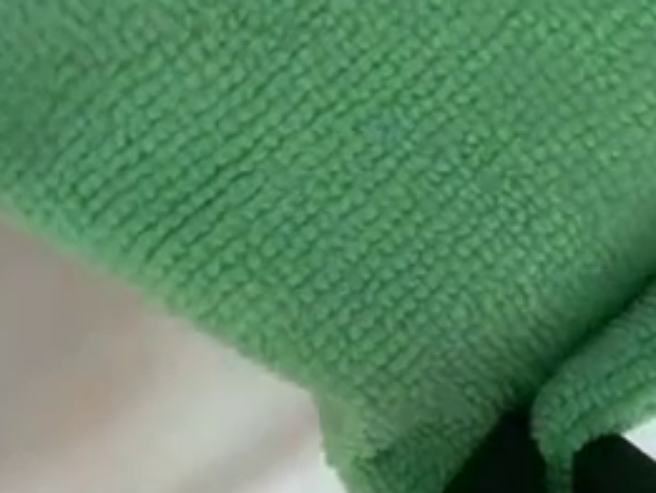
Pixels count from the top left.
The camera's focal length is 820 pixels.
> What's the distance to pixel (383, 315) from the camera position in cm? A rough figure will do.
10 cm
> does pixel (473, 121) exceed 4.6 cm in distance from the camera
yes
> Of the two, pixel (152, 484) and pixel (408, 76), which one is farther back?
pixel (152, 484)
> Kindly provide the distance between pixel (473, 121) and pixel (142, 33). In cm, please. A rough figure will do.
4 cm
